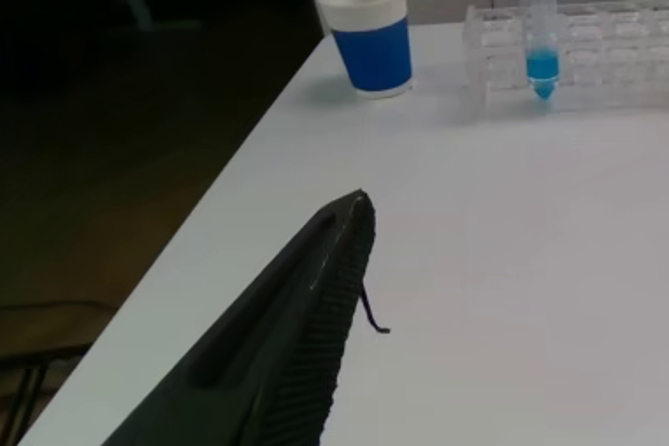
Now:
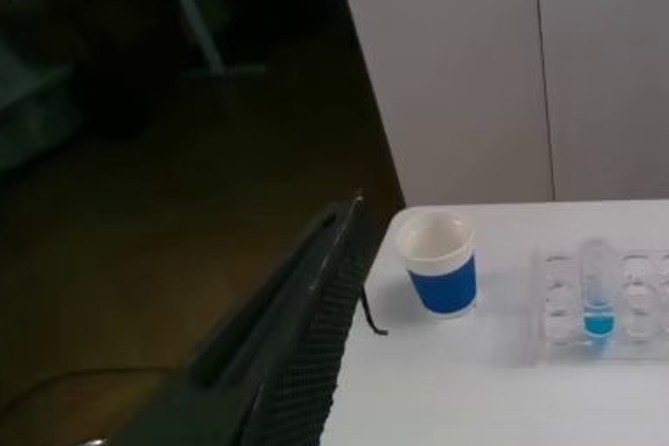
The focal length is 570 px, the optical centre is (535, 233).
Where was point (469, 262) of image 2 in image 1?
[402, 25]
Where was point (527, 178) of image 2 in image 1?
hidden
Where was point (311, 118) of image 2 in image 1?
[250, 69]
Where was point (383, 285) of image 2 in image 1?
[311, 83]
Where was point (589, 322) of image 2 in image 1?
[531, 64]
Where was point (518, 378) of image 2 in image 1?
[459, 133]
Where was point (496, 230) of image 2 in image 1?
[435, 39]
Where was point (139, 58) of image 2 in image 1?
[56, 11]
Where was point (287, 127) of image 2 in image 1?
[223, 78]
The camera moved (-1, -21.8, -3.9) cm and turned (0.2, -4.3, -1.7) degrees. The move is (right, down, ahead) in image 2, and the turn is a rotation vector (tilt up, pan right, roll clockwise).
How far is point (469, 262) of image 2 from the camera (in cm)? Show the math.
Match in image 1: (402, 25)
Lens distortion: small
With the camera's turn undone = (402, 25) rotated by (-0.2, 4.3, 1.7) degrees = (453, 27)
Parallax in y = 27 - 262 = -235 px
Pixels from centre = 27 - 233 = -206 px
Depth = (focal length * move down - pixels from centre * move ahead) / parallax = (570 * (-21.8) - (-206) * (-3.9)) / (-235) = (-12426 - 803.4) / (-235) = -13229.4 / (-235) = 56.3 cm
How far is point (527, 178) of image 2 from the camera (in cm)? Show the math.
Match in image 1: hidden, so can't triangulate
Depth by eye ~ 154.7 cm
